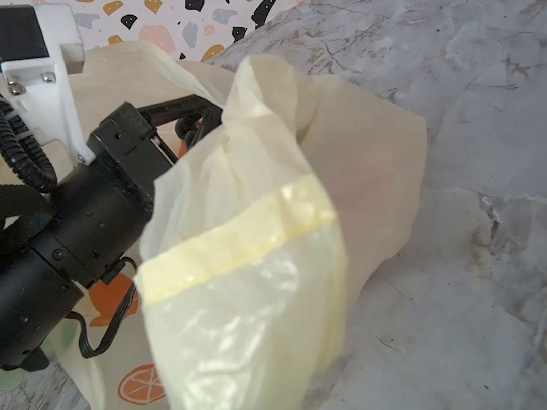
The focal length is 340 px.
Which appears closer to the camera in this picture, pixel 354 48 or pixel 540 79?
pixel 540 79

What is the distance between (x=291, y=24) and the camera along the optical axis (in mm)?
542

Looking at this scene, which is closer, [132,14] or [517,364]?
[517,364]

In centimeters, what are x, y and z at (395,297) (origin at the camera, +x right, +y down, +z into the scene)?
(10.1, 7.3, 29.7)

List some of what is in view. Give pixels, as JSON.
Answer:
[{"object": "plastic bag", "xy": [243, 295]}]

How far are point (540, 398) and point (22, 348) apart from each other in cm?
31.0

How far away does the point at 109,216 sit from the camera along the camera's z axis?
0.550 ft

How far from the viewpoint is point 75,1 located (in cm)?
50.7

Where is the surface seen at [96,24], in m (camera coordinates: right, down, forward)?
(-0.290, -0.274, 0.536)

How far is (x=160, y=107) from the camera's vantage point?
0.623 ft

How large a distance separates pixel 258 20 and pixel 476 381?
0.552 metres

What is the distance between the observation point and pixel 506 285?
0.274 meters

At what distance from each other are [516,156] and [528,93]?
6.6 centimetres

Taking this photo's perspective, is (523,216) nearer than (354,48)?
Yes

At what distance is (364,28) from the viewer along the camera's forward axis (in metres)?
0.473

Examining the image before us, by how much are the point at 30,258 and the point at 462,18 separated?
474mm

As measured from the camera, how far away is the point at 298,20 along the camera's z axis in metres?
0.540

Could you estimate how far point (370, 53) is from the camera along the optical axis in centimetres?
44.8
